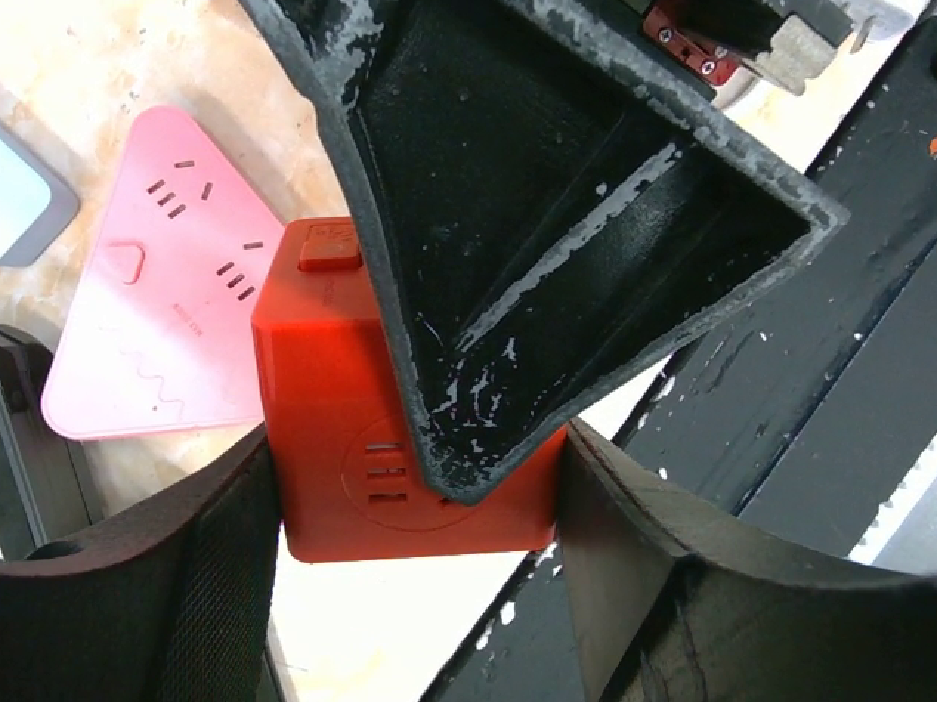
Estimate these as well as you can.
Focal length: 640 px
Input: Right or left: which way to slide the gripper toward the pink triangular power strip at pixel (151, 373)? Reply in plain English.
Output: The side of the gripper that the pink triangular power strip at pixel (151, 373) is on is the left.
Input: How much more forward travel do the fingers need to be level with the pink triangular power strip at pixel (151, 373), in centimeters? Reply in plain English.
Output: The pink triangular power strip at pixel (151, 373) lies ahead of the gripper tips, along the gripper axis, by 6.7 centimeters.
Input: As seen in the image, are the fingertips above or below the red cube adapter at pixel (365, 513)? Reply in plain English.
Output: In the image, the fingertips are above the red cube adapter at pixel (365, 513).
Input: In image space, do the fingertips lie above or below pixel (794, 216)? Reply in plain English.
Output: The fingertips appear below pixel (794, 216) in the image.
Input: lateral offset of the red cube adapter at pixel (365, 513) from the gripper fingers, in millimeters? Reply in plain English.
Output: The off-center distance of the red cube adapter at pixel (365, 513) from the gripper centerline is 12 millimeters to the left.
